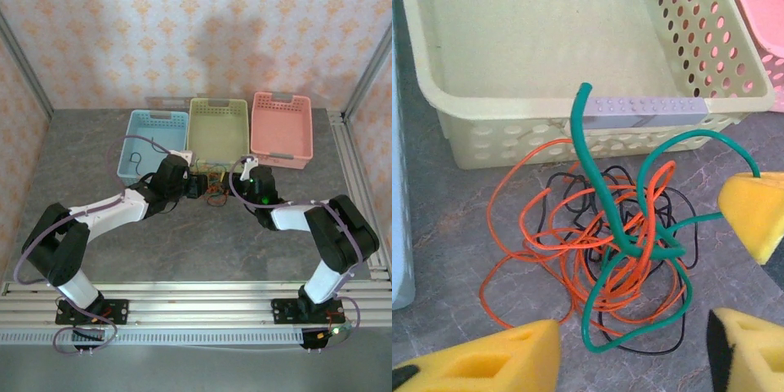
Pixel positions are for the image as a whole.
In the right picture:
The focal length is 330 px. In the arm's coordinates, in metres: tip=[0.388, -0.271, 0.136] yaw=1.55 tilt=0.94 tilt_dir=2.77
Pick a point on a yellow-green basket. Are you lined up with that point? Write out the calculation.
Yellow-green basket: pixel (641, 108)
Going straight down, the gripper lands at: (549, 338)
Offset right in the image: about 0.022 m
Offset up in the image: about 0.109 m
Image right, in the arm's axes = (cos(yaw), sin(yaw)) = (cos(1.55), sin(1.55)) = (0.021, 1.000)
Image up, in the arm's axes = (-sin(yaw), cos(yaw)) = (-1.000, 0.021)
Move = offset right * image right + offset up * image up = 0.022 * (0.021, 1.000) + 0.109 * (-1.000, 0.021) = (-0.109, 0.024) m
Goal = tip + move = (0.388, -0.271) + (-0.109, 0.024) = (0.279, -0.247) m
Distance to move = sqrt((-0.109)^2 + 0.024^2) = 0.112 m
Lined up (within 0.02 m)? 0.112 >= 0.02, so no
